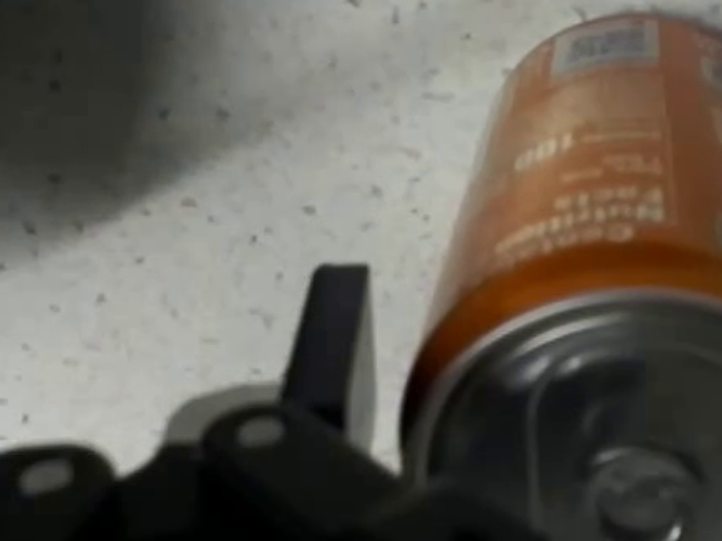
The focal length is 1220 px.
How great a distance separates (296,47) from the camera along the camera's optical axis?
0.742ft

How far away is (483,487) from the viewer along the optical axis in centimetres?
14.8

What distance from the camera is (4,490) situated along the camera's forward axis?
0.364 ft

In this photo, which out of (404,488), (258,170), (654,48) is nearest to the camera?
(404,488)

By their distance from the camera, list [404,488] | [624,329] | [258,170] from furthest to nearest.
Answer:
[258,170]
[624,329]
[404,488]

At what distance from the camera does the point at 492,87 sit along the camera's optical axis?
22.2 cm

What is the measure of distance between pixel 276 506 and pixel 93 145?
0.151m

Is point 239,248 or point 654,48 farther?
point 239,248

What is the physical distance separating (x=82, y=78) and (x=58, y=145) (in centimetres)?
1.5

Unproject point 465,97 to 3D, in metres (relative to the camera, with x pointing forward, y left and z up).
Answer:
(0.224, -0.020, 0.032)

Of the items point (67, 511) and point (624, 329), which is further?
point (624, 329)

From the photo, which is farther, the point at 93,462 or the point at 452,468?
the point at 452,468

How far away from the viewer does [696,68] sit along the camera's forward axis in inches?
7.23

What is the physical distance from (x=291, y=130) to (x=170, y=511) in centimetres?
12.7

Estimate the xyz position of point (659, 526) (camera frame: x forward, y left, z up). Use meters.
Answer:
(0.144, -0.035, -0.030)

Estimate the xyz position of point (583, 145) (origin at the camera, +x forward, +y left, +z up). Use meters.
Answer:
(0.163, -0.030, 0.017)

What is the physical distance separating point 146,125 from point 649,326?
5.24 inches

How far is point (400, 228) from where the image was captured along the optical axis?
0.784ft

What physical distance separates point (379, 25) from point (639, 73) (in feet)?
0.191

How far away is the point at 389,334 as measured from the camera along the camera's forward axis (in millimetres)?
251

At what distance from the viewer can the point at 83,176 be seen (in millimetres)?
248

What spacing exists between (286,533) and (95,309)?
0.165 metres

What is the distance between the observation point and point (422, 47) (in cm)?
22.1
